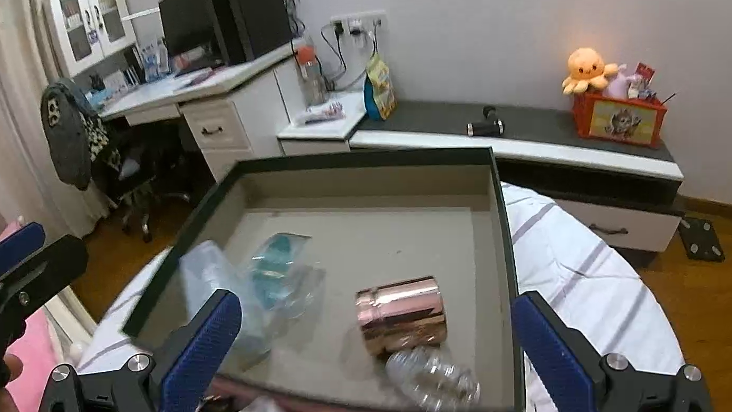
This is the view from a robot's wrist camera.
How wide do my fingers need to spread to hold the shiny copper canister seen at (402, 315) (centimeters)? approximately 5.2 cm
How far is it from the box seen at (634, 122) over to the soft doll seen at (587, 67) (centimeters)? approximately 24.7 cm
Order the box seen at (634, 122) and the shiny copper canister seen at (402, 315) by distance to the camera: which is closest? the shiny copper canister
